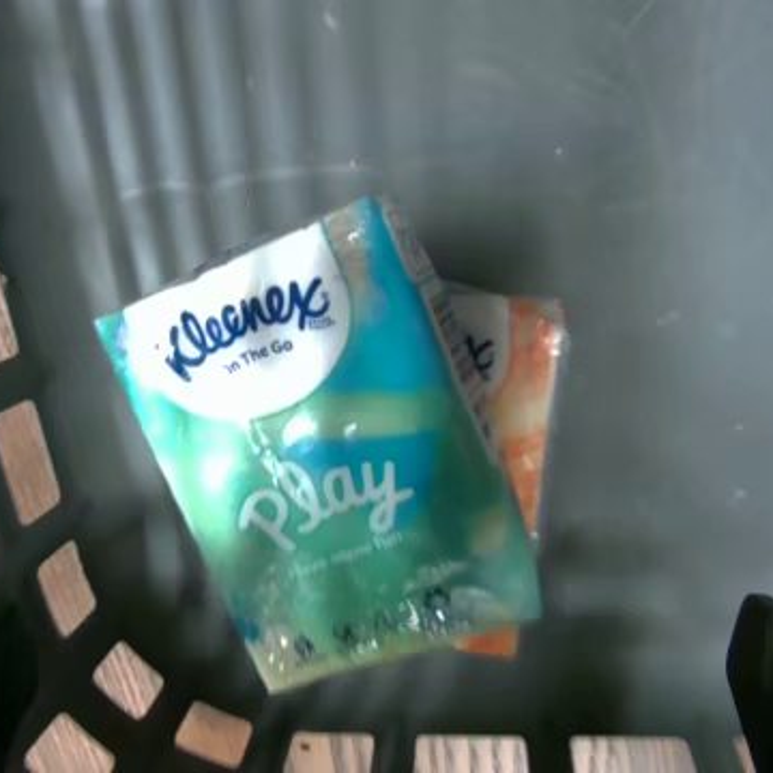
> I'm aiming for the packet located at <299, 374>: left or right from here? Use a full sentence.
The packet located at <299, 374> lies to the gripper's left.
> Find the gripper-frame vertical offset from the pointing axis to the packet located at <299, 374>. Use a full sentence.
The up/down offset of the packet located at <299, 374> from the tool axis, in the gripper's frame, is 2.6 centimeters up.
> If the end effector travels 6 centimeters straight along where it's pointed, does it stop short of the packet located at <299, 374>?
No
